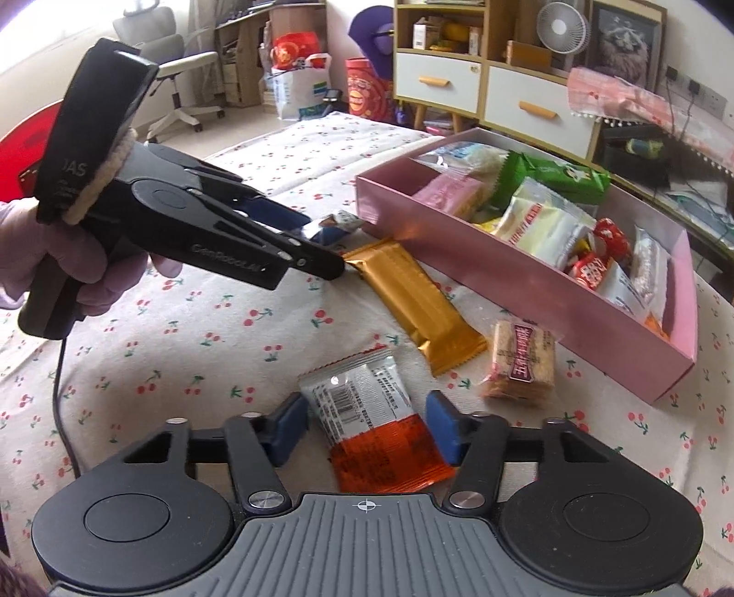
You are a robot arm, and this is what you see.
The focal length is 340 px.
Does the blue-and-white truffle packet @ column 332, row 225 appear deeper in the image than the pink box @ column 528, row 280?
yes
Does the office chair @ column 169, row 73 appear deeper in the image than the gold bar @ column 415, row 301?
yes
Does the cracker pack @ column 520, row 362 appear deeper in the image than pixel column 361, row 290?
no
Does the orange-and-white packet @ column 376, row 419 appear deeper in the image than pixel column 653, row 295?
no
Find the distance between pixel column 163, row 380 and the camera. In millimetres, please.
169 mm
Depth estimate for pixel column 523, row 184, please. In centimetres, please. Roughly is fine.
22 cm
